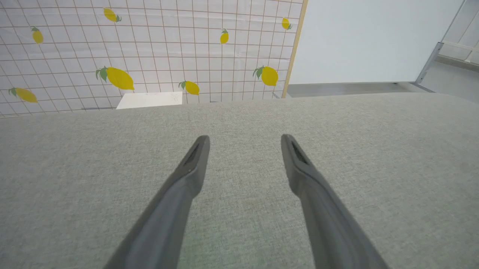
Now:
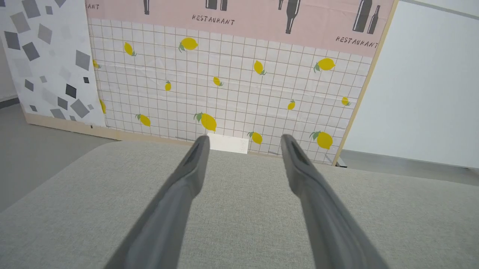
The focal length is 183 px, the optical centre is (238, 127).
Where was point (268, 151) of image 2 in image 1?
[210, 101]
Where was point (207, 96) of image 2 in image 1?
[105, 41]
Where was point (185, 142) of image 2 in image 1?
[97, 112]
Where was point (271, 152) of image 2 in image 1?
[213, 102]
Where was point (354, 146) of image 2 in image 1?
[299, 79]
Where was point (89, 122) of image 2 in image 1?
out of view
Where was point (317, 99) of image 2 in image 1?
[253, 25]
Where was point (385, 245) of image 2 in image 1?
[375, 196]
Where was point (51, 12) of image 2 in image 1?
out of view
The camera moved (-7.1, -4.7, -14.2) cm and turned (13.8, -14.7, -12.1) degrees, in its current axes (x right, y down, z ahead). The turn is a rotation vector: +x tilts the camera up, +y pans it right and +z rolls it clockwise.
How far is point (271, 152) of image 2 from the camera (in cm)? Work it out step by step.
In image 1: (213, 102)
Lens distortion: small
With the camera's turn undone = (213, 102) rotated by (-13.8, 14.7, 12.1) degrees = (261, 147)
Disparity in x = 261 − 271 = -10 px
Pixels from centre = 261 − 238 = 23 px
Depth = (focal length × move right − pixels from centre × move ahead) / disparity = (183 × (-7.1) − 23 × (-14.2)) / (-10) = (-1299.3 − (-326.6)) / (-10) = -972.7 / (-10) = 97.3 cm
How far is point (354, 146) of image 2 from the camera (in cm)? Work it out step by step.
In image 1: (299, 79)
Lens distortion: small
With the camera's turn undone = (299, 79) rotated by (-13.8, 14.7, 12.1) degrees = (360, 141)
Disparity in x = 360 − 354 = 6 px, too small to triangulate
Depth ≈ 113.3 cm
